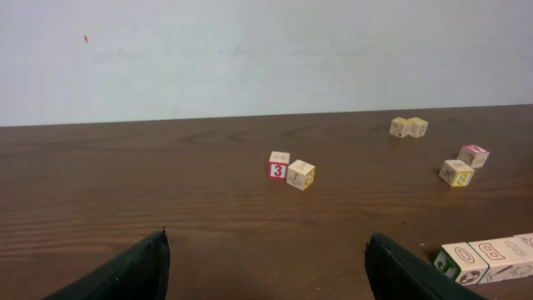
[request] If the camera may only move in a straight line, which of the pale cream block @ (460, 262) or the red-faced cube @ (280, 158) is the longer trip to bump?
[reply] The red-faced cube.
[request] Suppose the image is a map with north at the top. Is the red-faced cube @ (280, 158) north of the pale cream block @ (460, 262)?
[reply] Yes.
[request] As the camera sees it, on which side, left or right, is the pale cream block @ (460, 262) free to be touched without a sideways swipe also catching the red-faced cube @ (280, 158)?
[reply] Right.
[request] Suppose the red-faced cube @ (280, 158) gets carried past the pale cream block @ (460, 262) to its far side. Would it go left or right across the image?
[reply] Right.
